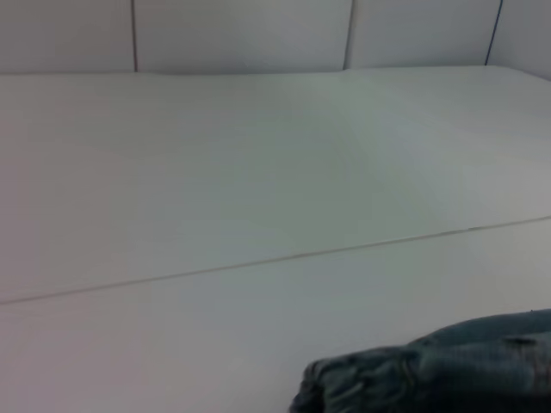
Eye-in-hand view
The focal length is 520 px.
Q1. Check whether the distance from the camera to the spot at [115, 110] exceeds 30 cm.
A1. yes

Q2. Check whether the distance from the camera to the spot at [434, 18] exceeds 70 cm.
A2. yes

Q3. Check whether the distance from the camera to the panelled wall @ [241, 34] exceeds 200 cm.
A3. no

Q4. Check whether the distance from the camera to the spot at [131, 274] exceeds 70 cm.
A4. no

Q5. Check whether the distance from the camera to the spot at [293, 66] exceeds 200 cm.
A5. no

Q6. Check whether the distance from the camera to the spot at [95, 159] exceeds 40 cm.
A6. yes

